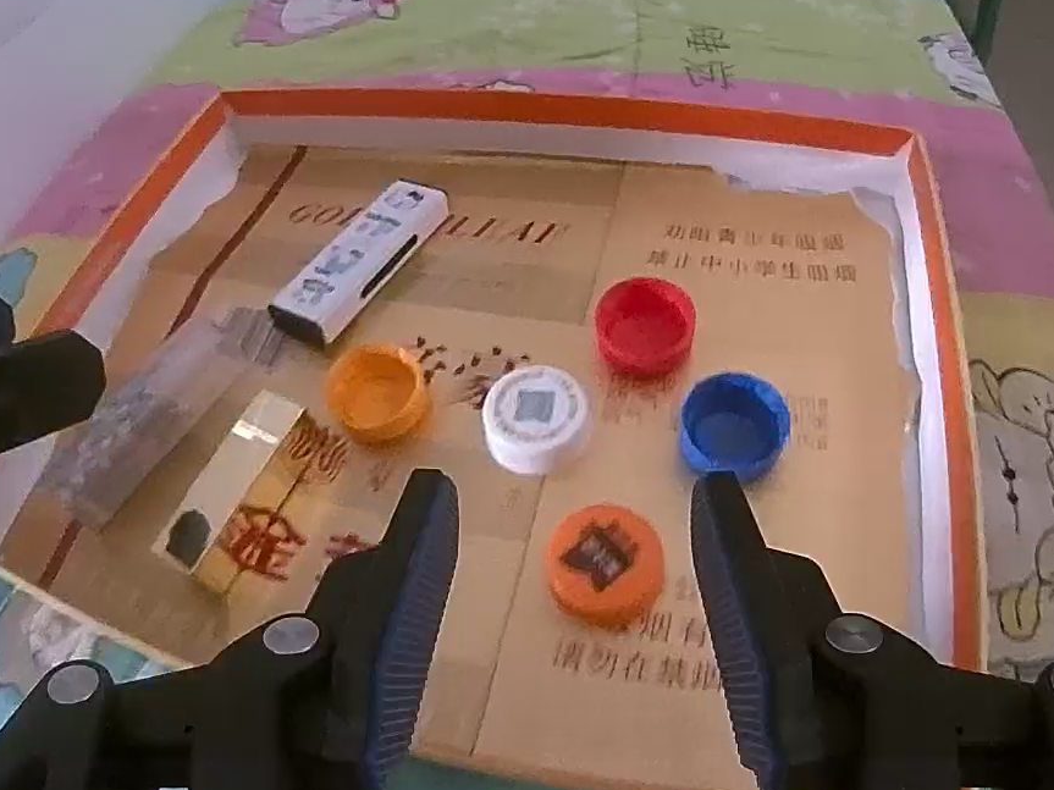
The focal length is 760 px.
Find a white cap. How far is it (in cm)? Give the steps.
Position in the image: (534, 418)
Edges: (531, 367), (541, 475)
Size in the image = √((541 - 531)² + (475 - 367)²) = 108 px
True size ≈ 3.0 cm
Distance = focal length · true size / size in the image = 760 · 3.0 / 108 = 21.1 cm
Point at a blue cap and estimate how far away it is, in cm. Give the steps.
Position in the image: (733, 425)
Edges: (680, 417), (789, 435)
Size in the image = √((789 - 680)² + (435 - 417)²) = 110 px
True size ≈ 3.1 cm
Distance = focal length · true size / size in the image = 760 · 3.1 / 110 = 21.4 cm
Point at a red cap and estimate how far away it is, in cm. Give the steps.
Position in the image: (645, 326)
Edges: (644, 276), (644, 385)
Size in the image = 385 - 276 = 109 px
True size ≈ 3.4 cm
Distance = focal length · true size / size in the image = 760 · 3.4 / 109 = 23.7 cm
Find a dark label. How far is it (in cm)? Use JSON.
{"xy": [605, 561], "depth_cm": 17.6}
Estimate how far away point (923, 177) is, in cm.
23.9
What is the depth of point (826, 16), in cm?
38.5
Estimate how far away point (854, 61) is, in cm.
35.1
